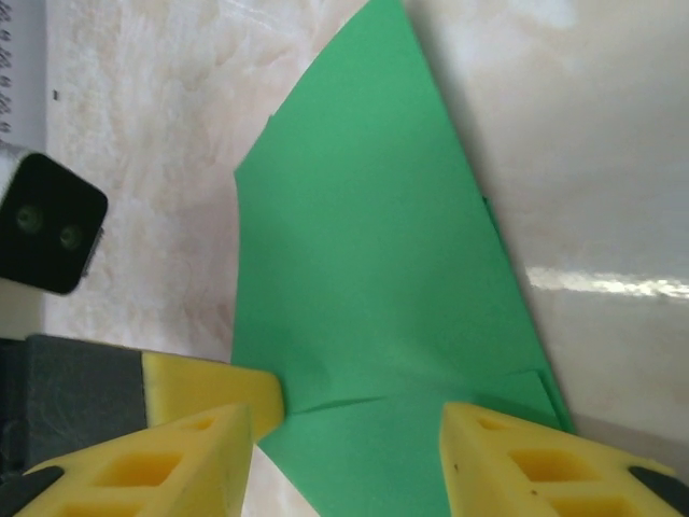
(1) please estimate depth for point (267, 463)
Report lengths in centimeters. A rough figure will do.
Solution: 16
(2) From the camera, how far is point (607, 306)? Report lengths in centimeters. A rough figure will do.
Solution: 8
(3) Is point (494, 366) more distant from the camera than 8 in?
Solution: no
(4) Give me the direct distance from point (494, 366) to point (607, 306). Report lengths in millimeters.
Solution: 26
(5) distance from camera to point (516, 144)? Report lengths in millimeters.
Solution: 90
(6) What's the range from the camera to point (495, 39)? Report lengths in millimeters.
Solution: 93
